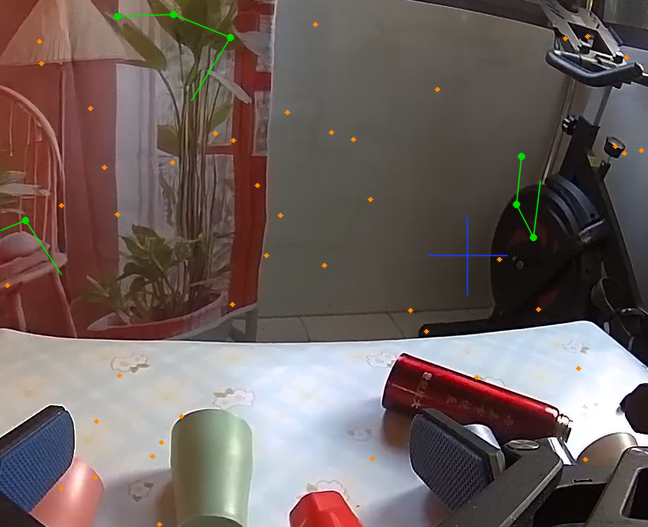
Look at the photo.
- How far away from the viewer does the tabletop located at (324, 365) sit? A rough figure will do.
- 25 inches.
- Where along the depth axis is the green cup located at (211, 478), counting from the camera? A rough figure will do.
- 15 inches.
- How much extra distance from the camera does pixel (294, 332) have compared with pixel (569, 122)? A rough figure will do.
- 12 inches.
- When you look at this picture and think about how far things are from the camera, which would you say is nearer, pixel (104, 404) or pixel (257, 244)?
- Pixel (104, 404).
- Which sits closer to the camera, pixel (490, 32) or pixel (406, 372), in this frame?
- Pixel (406, 372).
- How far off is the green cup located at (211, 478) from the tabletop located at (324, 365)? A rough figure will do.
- 11 inches.
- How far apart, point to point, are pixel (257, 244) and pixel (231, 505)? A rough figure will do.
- 37 inches.
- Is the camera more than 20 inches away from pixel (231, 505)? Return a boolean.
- False
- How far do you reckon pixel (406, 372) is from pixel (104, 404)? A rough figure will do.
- 12 inches.
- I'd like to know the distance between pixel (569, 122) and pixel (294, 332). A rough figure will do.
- 38 inches.
